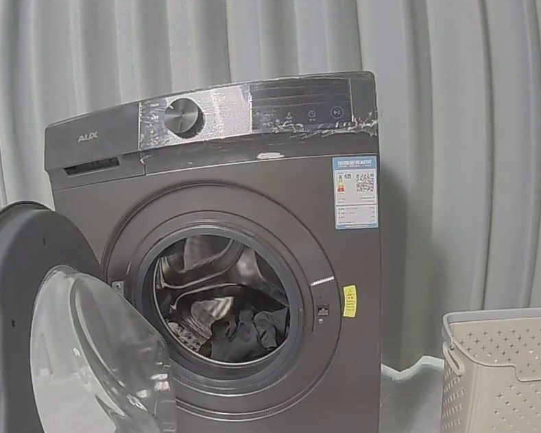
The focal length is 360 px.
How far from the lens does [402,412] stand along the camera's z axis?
0.891 m

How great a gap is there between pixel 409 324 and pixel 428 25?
956 mm

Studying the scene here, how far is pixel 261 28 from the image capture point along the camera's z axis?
1016 millimetres

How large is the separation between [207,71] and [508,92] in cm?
92.0

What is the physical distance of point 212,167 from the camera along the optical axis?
22.60 inches

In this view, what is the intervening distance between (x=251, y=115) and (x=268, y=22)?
63.1 centimetres

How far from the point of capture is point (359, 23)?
1.051 metres

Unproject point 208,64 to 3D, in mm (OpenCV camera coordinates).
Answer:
(-189, -466, 1080)

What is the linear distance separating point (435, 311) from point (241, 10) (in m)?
1.164

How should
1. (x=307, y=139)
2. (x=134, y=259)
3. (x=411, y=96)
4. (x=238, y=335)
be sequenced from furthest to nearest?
(x=411, y=96) → (x=238, y=335) → (x=134, y=259) → (x=307, y=139)

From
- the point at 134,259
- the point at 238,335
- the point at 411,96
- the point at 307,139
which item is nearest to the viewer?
the point at 307,139

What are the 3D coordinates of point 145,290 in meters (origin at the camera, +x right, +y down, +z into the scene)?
(-0.235, 0.131, 0.641)

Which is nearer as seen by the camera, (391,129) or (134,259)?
(134,259)

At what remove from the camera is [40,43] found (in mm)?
1131

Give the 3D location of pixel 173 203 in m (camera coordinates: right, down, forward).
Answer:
(-0.162, -0.024, 0.602)

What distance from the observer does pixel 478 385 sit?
1.795 ft

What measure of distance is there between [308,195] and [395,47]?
0.716m

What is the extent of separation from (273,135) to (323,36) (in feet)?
2.064

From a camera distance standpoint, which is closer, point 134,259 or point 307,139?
point 307,139

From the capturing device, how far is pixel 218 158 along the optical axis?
22.42 inches

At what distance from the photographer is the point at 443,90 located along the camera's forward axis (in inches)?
40.49

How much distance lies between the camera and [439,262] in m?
1.084

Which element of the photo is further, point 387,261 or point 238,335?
point 387,261
